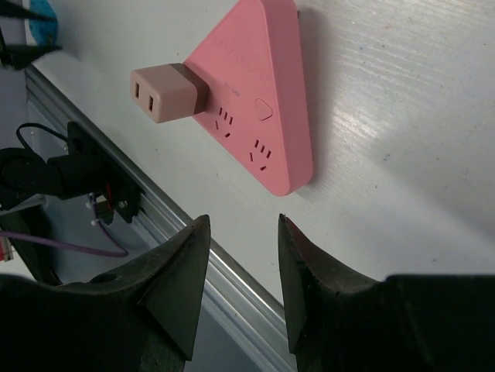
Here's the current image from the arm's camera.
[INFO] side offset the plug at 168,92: 6 cm to the left.
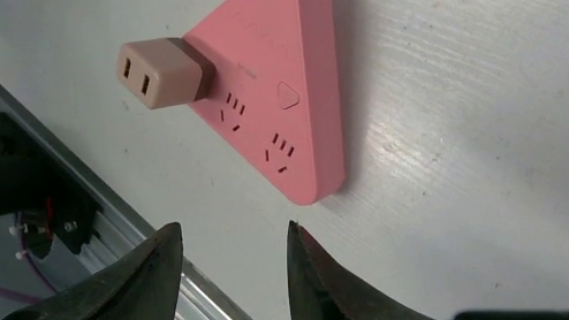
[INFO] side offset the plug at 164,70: 4 cm to the left.
